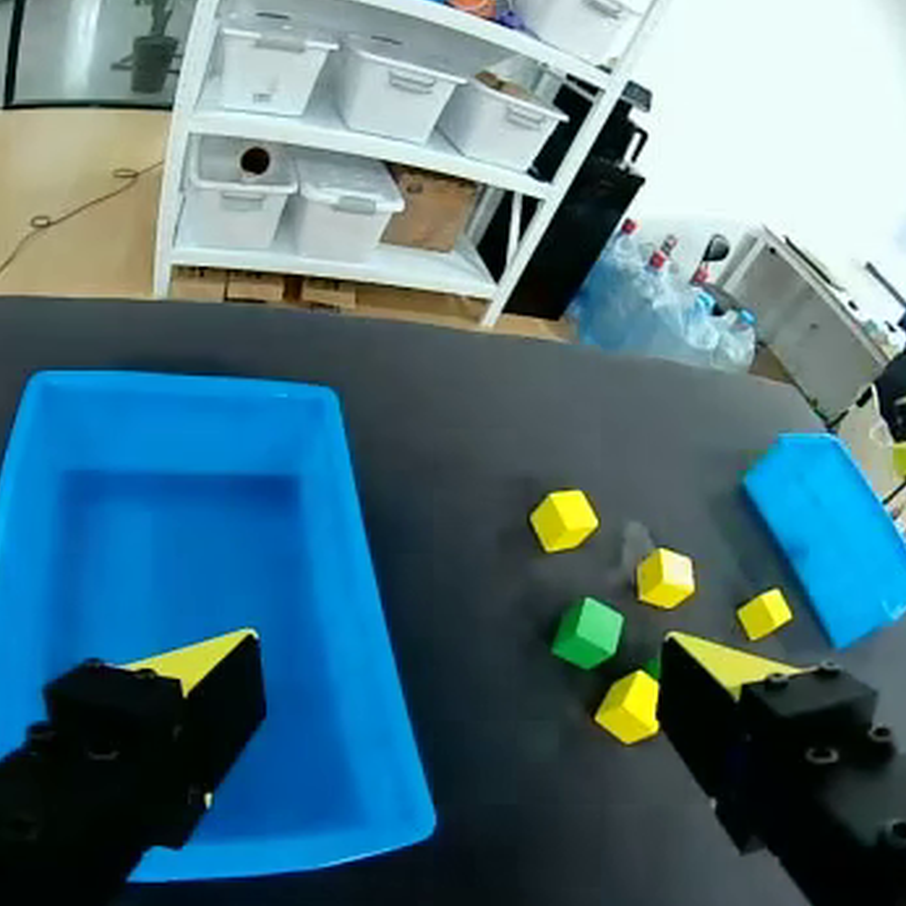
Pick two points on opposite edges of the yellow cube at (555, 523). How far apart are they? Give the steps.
Actual span ≈ 4.4 cm
Opposite edges: (536, 533), (592, 505)
Span in pixels = √((592 - 536)² + (533 - 505)²) = 63 px
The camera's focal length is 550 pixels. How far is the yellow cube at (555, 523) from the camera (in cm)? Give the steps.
Depth = focal length · actual span / span in pixels = 550 · 4.4 / 63 = 38.4 cm
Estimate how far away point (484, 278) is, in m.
1.818
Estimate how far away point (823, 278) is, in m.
2.107
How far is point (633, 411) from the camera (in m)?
0.541
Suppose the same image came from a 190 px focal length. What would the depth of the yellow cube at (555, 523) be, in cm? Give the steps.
Depth = focal length · actual span / span in pixels = 190 · 4.4 / 63 = 13.3 cm
